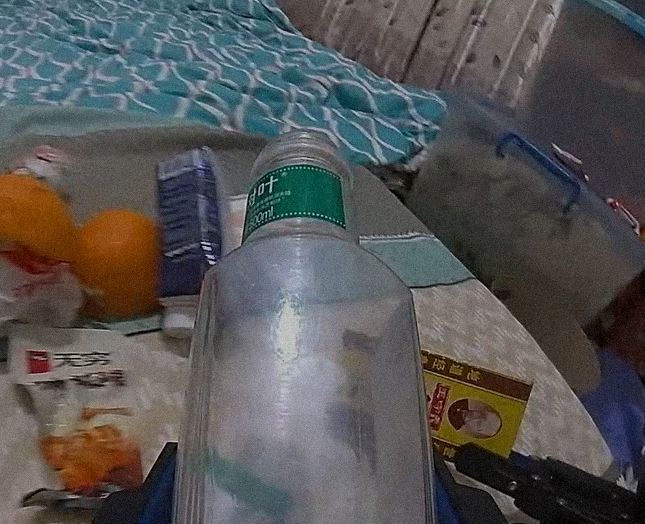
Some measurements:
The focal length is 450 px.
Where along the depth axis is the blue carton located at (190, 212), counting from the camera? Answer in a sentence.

The z-distance from the camera to the blue carton located at (190, 212) is 0.290 meters.

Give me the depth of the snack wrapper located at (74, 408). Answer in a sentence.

Looking through the camera, the snack wrapper located at (74, 408) is about 0.211 meters away.

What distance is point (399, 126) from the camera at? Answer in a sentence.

In camera coordinates, point (399, 126) has a depth of 0.957 meters.

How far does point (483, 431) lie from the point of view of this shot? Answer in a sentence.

The camera sees point (483, 431) at a depth of 0.226 meters.

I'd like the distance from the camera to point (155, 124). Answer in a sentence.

The scene depth at point (155, 124) is 0.525 meters.

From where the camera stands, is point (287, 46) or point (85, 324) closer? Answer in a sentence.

Weighing point (287, 46) against point (85, 324) for camera distance, the nearer is point (85, 324).

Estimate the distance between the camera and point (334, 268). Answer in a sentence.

Point (334, 268) is at a depth of 0.109 meters.

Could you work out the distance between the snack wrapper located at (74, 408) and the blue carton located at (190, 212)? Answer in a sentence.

Measured in 3D, the distance from the snack wrapper located at (74, 408) to the blue carton located at (190, 212) is 0.147 meters.

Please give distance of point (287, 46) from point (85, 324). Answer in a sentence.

In the real scene, point (287, 46) and point (85, 324) are separated by 1.251 meters, point to point.

